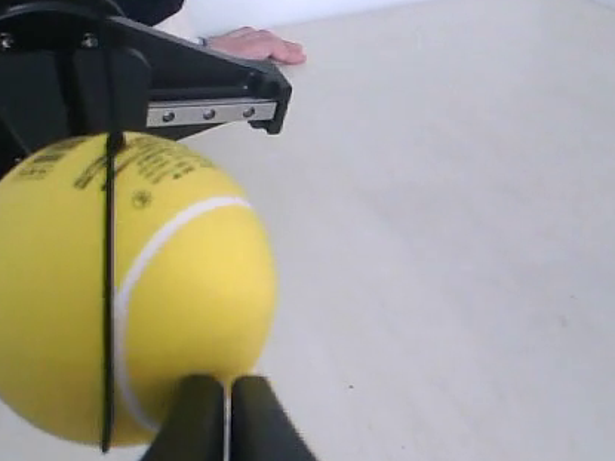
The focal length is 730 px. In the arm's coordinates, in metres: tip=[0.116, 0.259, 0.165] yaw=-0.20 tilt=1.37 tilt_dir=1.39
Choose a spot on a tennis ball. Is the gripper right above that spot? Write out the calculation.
Tennis ball: pixel (117, 307)
Going straight down, the gripper lands at: (230, 424)
Error right in the image ≈ -0.016 m
Error up in the image ≈ 0.004 m
Image right, in the arm's axes = (cos(yaw), sin(yaw)) = (cos(-0.20), sin(-0.20)) = (0.980, -0.199)
Image up, in the arm's axes = (-sin(yaw), cos(yaw)) = (0.199, 0.980)
Move = error right × image right + error up × image up = -0.016 × (0.980, -0.199) + 0.004 × (0.199, 0.980) = (-0.015, 0.007) m
New position = tip + move = (0.116, 0.259) + (-0.015, 0.007) = (0.101, 0.266) m
Distance to move = √((-0.015)² + 0.007²) = 0.017 m
Lined up (within 0.02 m)? 0.017 < 0.02, so yes
